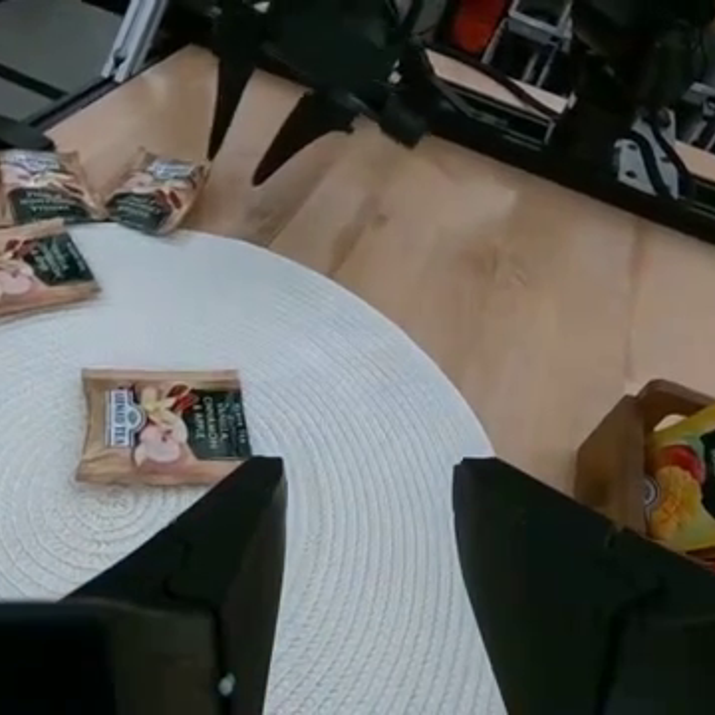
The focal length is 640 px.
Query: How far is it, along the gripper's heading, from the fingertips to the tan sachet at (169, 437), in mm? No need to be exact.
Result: 161mm
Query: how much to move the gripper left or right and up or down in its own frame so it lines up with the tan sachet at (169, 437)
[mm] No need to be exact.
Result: left 73mm / down 77mm
